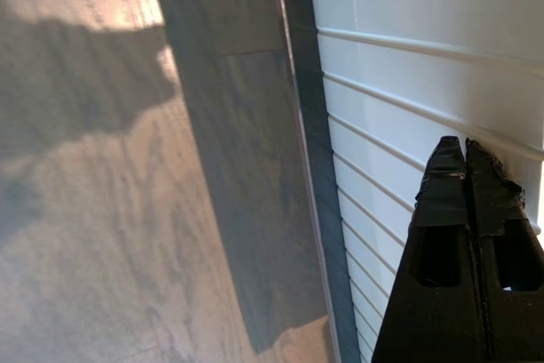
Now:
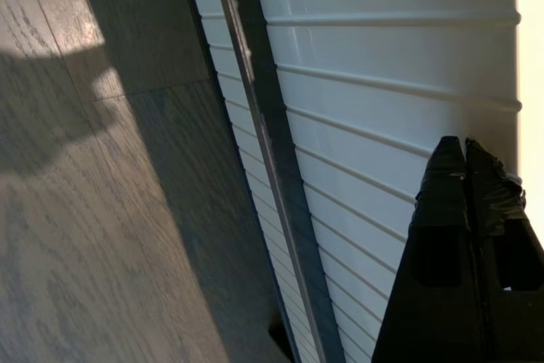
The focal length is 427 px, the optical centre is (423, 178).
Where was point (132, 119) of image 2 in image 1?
[254, 75]
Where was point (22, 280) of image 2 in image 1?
[153, 206]
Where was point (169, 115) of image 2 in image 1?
[284, 75]
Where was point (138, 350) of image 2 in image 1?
[232, 285]
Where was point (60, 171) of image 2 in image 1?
[193, 114]
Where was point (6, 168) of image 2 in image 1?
[154, 107]
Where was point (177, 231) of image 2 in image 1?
[277, 182]
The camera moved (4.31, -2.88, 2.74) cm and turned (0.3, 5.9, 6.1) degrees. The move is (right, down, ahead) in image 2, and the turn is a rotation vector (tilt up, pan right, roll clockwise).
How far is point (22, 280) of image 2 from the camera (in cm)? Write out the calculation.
Same point in image 1: (153, 206)
Lens distortion: too large to triangulate
Depth by eye ≈ 37.9 cm
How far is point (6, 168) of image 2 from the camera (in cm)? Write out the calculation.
Same point in image 1: (154, 107)
Lens distortion: too large to triangulate
Depth by eye ≈ 35.4 cm
